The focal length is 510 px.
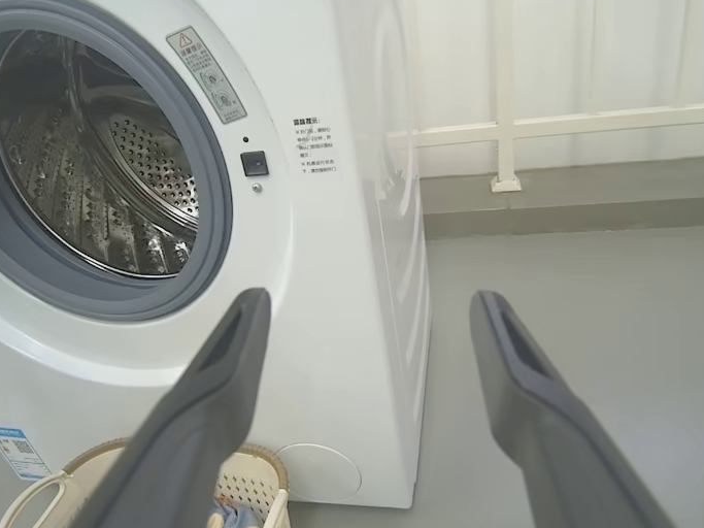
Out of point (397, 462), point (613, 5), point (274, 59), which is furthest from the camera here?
point (613, 5)

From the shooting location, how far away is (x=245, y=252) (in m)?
0.471

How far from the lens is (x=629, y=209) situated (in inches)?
43.67

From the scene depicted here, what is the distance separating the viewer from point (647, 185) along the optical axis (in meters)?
1.138

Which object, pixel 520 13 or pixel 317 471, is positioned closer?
pixel 317 471

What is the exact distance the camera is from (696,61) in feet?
3.340

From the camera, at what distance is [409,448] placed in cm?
58.2

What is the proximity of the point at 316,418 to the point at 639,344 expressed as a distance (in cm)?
56.0

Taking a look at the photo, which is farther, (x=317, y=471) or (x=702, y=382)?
(x=702, y=382)

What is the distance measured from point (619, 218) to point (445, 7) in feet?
1.976

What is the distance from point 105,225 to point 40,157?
125mm

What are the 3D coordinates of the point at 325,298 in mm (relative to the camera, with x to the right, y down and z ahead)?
(-24, 31, 458)

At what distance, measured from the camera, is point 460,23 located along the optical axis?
1037 mm

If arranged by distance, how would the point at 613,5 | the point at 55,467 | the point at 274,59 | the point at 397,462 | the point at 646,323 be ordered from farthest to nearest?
the point at 613,5 > the point at 646,323 > the point at 55,467 > the point at 397,462 > the point at 274,59

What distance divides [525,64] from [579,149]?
277mm

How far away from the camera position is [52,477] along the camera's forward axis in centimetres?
56.9

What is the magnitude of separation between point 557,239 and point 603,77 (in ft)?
1.221

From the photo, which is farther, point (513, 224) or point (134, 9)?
point (513, 224)

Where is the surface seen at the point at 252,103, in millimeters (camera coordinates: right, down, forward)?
(-79, -126, 391)

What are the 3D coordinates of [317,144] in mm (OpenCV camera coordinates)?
(-26, -91, 382)

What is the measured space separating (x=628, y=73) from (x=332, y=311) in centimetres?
97.7

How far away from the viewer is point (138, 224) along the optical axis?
0.771 m

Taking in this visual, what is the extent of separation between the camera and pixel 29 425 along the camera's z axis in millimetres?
654
